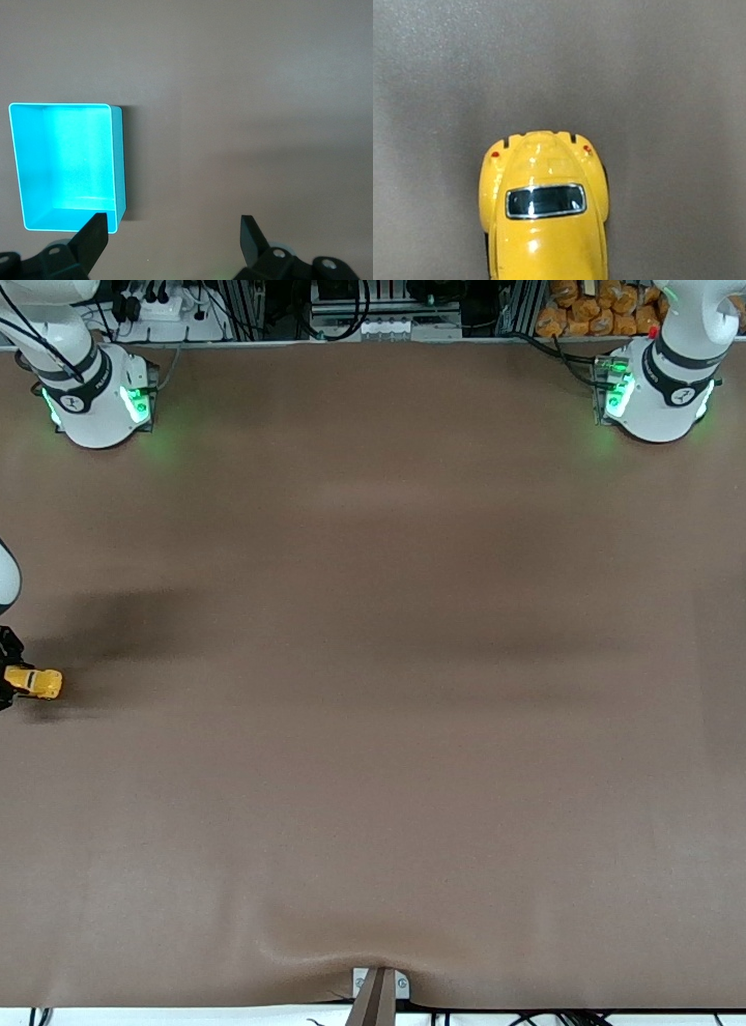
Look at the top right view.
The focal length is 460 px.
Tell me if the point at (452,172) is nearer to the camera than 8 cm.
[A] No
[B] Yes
[A]
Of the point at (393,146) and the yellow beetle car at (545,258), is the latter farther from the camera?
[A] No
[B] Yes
[A]
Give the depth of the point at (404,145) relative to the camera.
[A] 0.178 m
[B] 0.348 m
[A]
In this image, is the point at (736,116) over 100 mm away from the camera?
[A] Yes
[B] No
[A]
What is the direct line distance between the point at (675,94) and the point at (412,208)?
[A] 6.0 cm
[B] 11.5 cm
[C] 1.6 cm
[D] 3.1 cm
[B]
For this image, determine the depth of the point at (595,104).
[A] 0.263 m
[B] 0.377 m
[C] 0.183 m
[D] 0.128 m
[C]
